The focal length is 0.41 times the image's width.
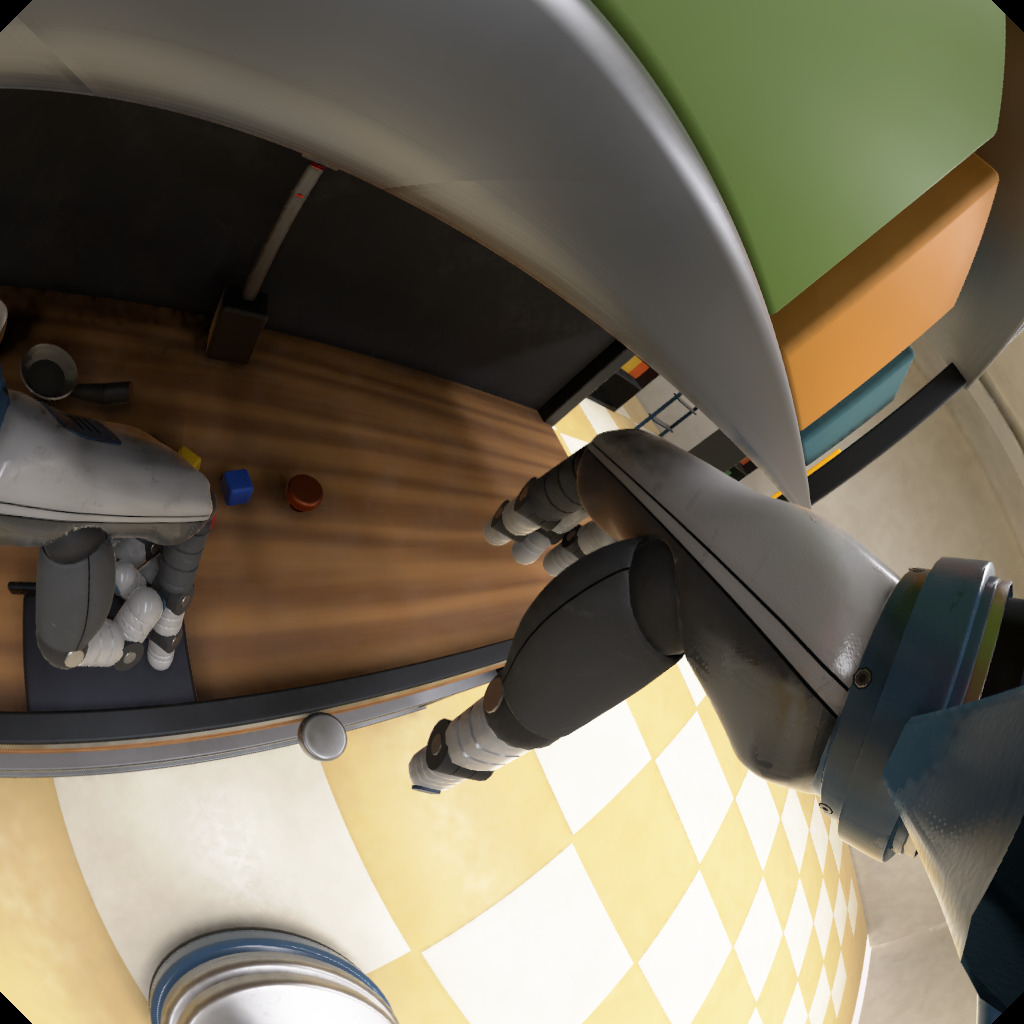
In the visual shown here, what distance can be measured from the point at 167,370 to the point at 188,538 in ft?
1.070

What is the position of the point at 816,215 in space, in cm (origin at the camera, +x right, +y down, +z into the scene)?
(12.7, -12.4, 11.3)

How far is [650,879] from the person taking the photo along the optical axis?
4.624ft

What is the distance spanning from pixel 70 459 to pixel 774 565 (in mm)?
220

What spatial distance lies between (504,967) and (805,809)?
14.250ft

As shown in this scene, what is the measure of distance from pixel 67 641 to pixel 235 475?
250 mm

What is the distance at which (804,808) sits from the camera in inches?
119.72

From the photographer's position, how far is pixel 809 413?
0.345 metres

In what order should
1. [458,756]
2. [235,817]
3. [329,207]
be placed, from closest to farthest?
[458,756] → [329,207] → [235,817]

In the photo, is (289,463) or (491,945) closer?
(289,463)

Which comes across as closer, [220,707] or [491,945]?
[220,707]

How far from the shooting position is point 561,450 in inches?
36.49

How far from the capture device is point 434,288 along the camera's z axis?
56.2cm

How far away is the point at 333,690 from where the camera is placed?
290 millimetres

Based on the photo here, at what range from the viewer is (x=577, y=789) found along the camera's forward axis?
59.39 inches

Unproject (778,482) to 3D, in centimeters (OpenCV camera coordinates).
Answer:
(13.1, -1.4, 17.9)

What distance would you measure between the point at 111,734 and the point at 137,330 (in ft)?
1.454

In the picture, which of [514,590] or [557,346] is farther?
[557,346]

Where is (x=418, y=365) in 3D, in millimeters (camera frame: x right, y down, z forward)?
(-162, -254, 693)

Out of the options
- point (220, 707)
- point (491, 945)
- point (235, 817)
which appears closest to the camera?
point (220, 707)

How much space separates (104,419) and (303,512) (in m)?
0.242

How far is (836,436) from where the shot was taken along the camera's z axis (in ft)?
1.671

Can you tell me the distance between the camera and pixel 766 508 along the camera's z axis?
83 millimetres
